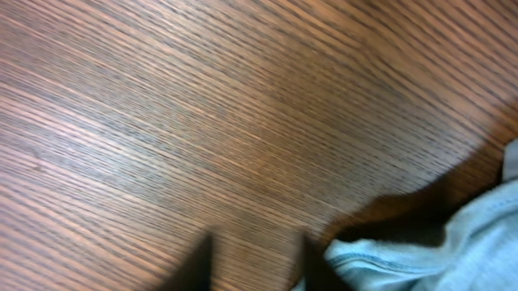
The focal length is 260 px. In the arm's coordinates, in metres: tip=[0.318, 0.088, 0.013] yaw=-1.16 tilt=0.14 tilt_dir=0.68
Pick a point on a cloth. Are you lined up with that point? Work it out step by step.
Cloth: at (472, 263)
Where the gripper would land: (259, 202)
Error right in the picture ≈ 0.094 m
Error up in the picture ≈ -0.022 m
Picture right, in the arm's axes = (cos(yaw), sin(yaw)) = (cos(-1.16), sin(-1.16)) = (0.399, -0.917)
Picture up, in the arm's axes = (-sin(yaw), cos(yaw)) = (0.917, 0.399)
Move = error right * picture right + error up * picture up = 0.094 * (0.399, -0.917) + (-0.022) * (0.917, 0.399) = (0.017, -0.095) m
New position = tip + move = (0.318, 0.088) + (0.017, -0.095) = (0.335, -0.007) m
Distance to move = sqrt(0.017^2 + (-0.095)^2) = 0.097 m
Lined up (within 0.02 m)? 0.097 >= 0.02, so no
